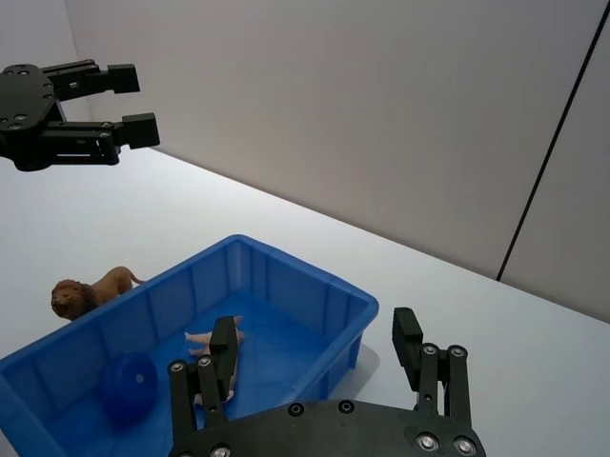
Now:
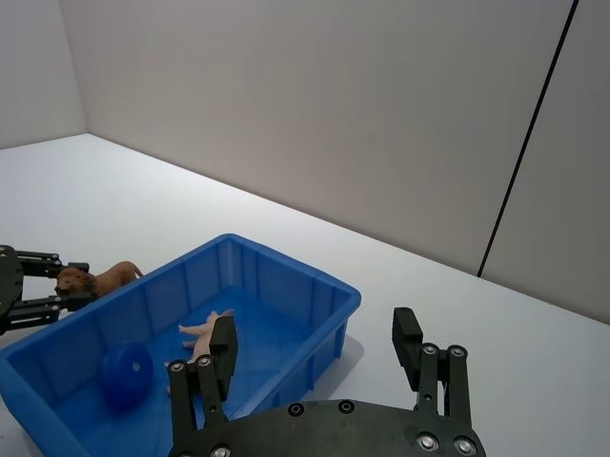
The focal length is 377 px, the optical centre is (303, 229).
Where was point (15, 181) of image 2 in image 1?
[19, 177]
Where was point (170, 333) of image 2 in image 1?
[175, 341]
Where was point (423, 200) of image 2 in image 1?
[441, 200]
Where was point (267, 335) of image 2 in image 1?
[277, 343]
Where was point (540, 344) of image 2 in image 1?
[568, 355]
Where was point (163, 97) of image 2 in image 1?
[170, 91]
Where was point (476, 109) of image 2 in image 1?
[500, 104]
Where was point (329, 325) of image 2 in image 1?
[346, 336]
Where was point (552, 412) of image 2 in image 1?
[585, 433]
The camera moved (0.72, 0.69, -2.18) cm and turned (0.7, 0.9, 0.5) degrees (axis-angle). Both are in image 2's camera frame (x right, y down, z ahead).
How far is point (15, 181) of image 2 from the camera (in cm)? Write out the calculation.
In image 1: (19, 177)
Lens distortion: small
Without the rotation = (19, 177) rotated by (-0.7, -0.9, -0.5) degrees = (10, 184)
Parallax in x = 10 - 15 = -5 px, too small to triangulate
Estimated depth ≈ 68.9 cm
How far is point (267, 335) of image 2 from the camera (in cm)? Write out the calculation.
In image 1: (277, 343)
Lens distortion: small
Without the rotation = (277, 343) rotated by (-0.7, -0.9, -0.5) degrees = (272, 348)
Parallax in y = 348 - 335 = 13 px
Pixels from centre = 348 - 229 = 119 px
Depth = (focal length · move down - pixels from centre · move ahead) / parallax = (377 · 0.69 - 119 · (-2.18)) / 13 = (260.13 - (-259.42)) / 13 = 519.55 / 13 = 40.0 cm
